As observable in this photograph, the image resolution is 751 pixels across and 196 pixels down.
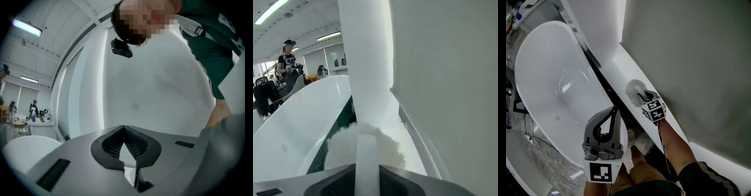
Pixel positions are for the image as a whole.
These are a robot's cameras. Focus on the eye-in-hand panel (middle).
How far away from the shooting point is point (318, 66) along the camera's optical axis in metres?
4.53

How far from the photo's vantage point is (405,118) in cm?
42.6

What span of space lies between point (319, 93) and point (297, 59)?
576.8 centimetres

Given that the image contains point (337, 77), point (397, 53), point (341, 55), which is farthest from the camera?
point (341, 55)

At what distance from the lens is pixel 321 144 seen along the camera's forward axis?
205 mm

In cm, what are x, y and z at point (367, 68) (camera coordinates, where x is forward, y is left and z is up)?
(31.7, 2.7, 10.7)

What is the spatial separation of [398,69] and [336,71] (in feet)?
3.88

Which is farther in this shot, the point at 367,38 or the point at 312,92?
the point at 312,92

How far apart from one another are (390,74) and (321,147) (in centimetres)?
33.1

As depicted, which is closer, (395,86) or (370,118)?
(395,86)

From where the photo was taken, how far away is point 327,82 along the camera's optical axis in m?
0.82

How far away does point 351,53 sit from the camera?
0.988 feet

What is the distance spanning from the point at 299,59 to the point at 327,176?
6463 mm

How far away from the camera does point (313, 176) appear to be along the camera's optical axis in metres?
0.05

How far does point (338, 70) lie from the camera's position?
1.22m

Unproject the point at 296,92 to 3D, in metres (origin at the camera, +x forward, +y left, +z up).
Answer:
(0.714, 0.778, 0.100)

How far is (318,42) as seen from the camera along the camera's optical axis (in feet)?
12.97
